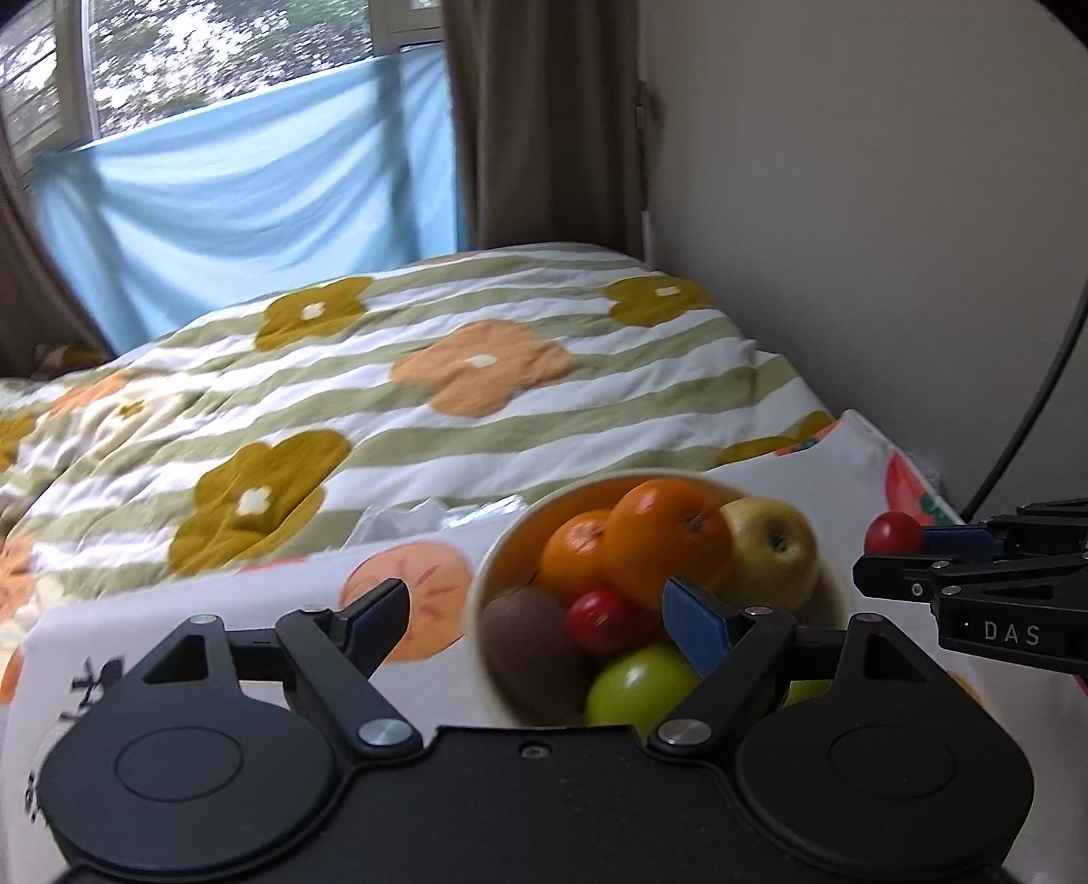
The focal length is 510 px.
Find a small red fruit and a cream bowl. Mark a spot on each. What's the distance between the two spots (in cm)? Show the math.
Small red fruit: at (599, 613), depth ≈ 20.3 cm
Cream bowl: at (485, 599), depth ≈ 24.4 cm
Offset across the image ≈ 5.1 cm
Depth offset = 24.4 - 20.3 = 4.1 cm
Total distance = sqrt(offset across the image^2 + depth offset^2) = sqrt(5.1^2 + 4.1^2) = 6.5 cm
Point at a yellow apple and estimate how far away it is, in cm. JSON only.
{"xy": [776, 548], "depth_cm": 22.0}
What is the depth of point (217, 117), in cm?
91.8
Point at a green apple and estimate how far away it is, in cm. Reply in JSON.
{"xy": [640, 684], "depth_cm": 18.5}
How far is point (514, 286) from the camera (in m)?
1.010
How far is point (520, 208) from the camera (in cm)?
125.5
